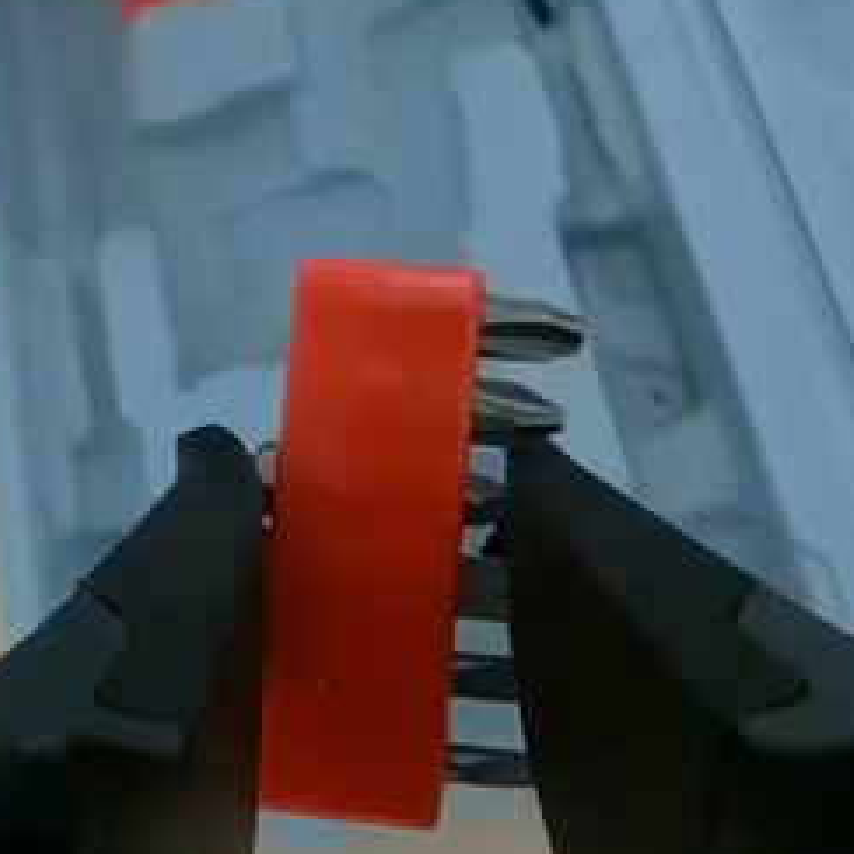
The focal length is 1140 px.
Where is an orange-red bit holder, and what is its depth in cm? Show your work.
Location: (369, 579)
Edge pixels: (345, 818), (389, 264)
Size in the image = √((389 - 345)² + (818 - 264)²) = 556 px
Physical size ≈ 4.8 cm
Distance = focal length × physical size / size in the image = 1140 × 4.8 / 556 = 9.8 cm
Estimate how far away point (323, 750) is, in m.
0.096
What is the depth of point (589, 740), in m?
0.080
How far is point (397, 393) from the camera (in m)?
0.099
